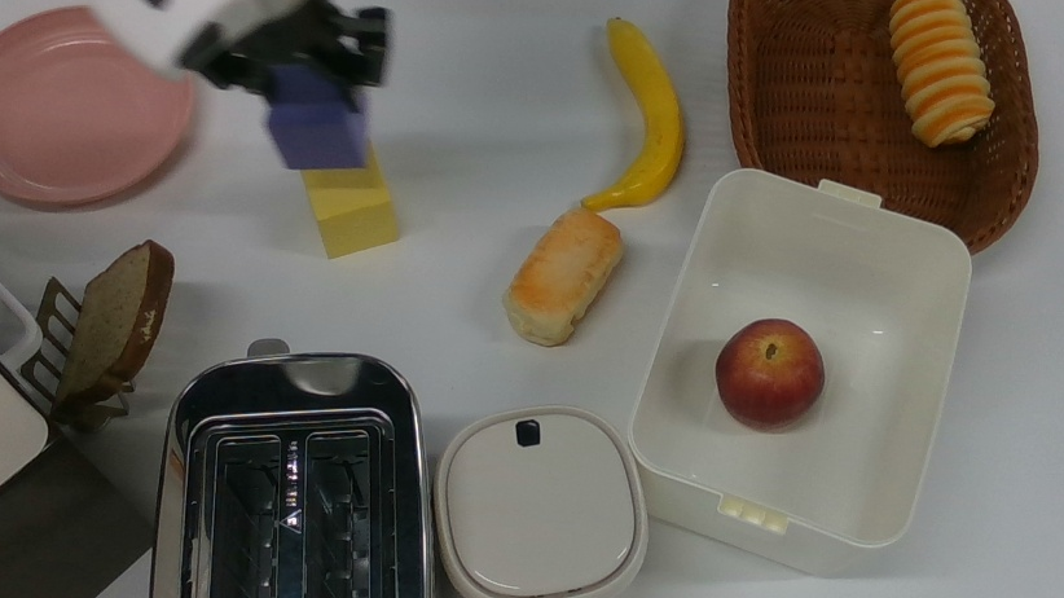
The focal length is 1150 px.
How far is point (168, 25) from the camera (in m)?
0.615
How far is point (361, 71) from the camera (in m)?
0.780
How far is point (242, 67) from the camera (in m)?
0.784
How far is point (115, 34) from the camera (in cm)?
62.4
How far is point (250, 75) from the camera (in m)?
0.761
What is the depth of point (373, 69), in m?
0.766
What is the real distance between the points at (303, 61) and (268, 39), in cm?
6.3
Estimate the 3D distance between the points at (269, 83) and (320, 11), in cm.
12.6
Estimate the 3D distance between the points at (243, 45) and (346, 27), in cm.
7.3
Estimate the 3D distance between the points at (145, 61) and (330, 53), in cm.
16.8
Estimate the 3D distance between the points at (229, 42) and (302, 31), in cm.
4.4
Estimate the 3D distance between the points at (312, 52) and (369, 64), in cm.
4.0
